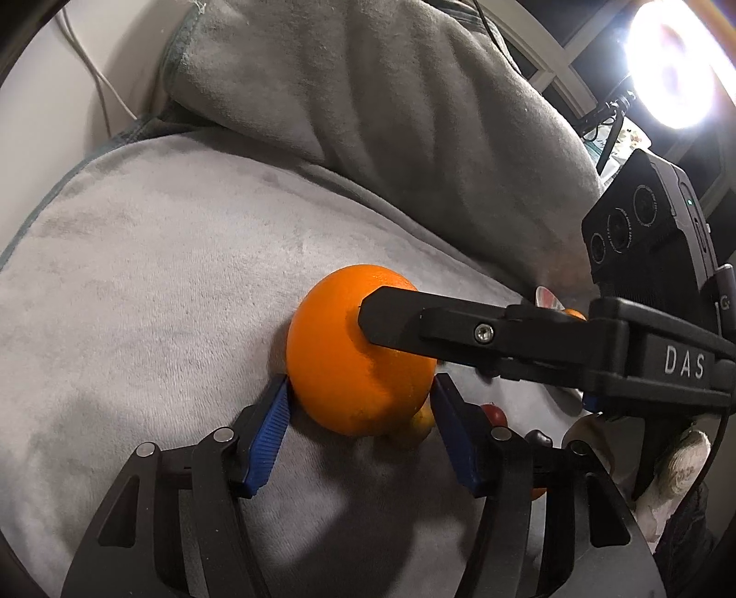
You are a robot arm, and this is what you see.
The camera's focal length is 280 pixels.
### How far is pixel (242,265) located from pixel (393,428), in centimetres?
about 11.2 cm

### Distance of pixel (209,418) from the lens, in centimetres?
about 9.5 cm

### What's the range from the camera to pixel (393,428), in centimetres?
about 10.1 cm

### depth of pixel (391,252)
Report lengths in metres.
about 0.226 m

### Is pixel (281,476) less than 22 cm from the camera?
yes

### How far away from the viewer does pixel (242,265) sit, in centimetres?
about 14.3 cm

